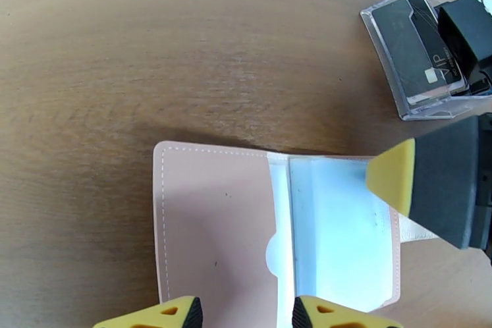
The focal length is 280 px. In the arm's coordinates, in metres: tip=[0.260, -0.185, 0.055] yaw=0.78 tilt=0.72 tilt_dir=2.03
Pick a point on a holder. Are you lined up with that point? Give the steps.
Holder: at (210, 236)
Going straight down, the gripper lands at: (233, 278)
Error right in the picture ≈ -0.012 m
Error up in the picture ≈ 0.022 m
Picture right, in the arm's axes = (cos(yaw), sin(yaw)) = (cos(0.78), sin(0.78)) = (0.711, 0.703)
Picture up, in the arm's axes = (-sin(yaw), cos(yaw)) = (-0.703, 0.711)
Move = error right * picture right + error up * picture up = -0.012 * (0.711, 0.703) + 0.022 * (-0.703, 0.711) = (-0.024, 0.007) m
Goal = tip + move = (0.260, -0.185) + (-0.024, 0.007) = (0.236, -0.178) m
Length of the move = sqrt((-0.024)^2 + 0.007^2) = 0.025 m
Lined up (within 0.02 m)? 0.025 >= 0.02, so no
